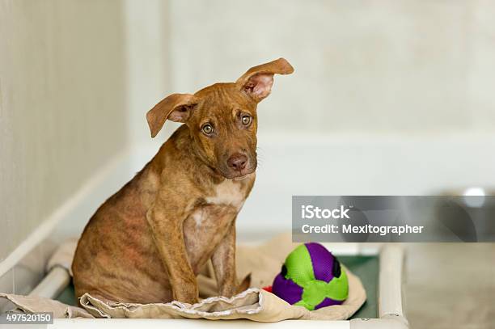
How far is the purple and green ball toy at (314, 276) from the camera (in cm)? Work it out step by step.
Edges: (271, 285), (349, 284)
Actual size: about 23.8 cm
Apparent size = sqrt((349 - 271)^2 + (285 - 284)^2) = 78 px
Focal length: about 770 px
Distance = focal length * actual size / apparent size = 770 * 23.8 / 78 = 234.9 cm
